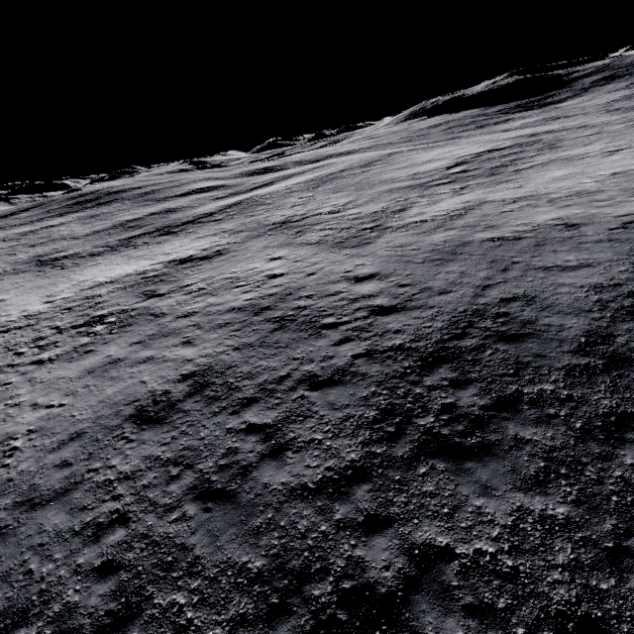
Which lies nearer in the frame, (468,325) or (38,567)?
(38,567)

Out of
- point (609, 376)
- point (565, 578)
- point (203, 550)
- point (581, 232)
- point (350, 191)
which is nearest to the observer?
point (565, 578)

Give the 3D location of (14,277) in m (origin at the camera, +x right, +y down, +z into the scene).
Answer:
(-32.16, -4.16, 33.69)

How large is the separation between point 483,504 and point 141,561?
285 inches

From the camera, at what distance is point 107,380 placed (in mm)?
12750

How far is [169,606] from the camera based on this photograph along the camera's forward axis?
6039 mm

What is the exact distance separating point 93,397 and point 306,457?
9.14 m

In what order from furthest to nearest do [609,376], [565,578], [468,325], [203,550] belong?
[468,325], [609,376], [203,550], [565,578]

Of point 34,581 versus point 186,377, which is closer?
point 34,581

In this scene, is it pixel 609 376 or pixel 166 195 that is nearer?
pixel 609 376

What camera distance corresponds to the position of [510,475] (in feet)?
21.4

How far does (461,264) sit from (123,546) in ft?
46.9

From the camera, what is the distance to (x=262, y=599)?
5840mm

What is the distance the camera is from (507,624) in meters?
4.89

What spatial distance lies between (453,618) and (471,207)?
18.9 meters

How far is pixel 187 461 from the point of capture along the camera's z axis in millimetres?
8625

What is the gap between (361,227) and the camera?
21172 mm

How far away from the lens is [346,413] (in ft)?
28.6

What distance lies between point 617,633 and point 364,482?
4218mm

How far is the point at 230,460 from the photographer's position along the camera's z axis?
8.35 meters

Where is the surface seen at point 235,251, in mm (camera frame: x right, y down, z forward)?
(-6457, -5205, 25047)

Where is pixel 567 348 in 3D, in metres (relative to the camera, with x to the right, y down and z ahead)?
(6.76, 0.84, 8.57)

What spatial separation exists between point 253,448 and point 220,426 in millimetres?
1466
